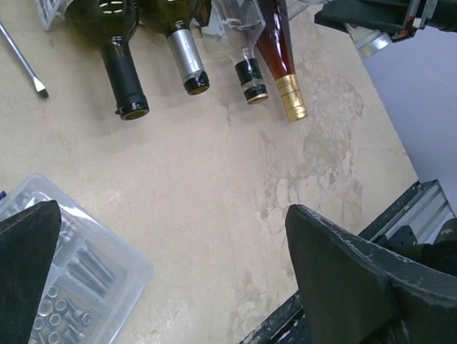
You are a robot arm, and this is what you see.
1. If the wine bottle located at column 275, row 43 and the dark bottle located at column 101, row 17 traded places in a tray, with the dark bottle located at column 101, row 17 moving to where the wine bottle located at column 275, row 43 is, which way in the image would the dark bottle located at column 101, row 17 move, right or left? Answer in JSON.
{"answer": "right"}
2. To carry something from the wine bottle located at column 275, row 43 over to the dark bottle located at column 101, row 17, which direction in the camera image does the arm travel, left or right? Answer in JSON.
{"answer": "left"}
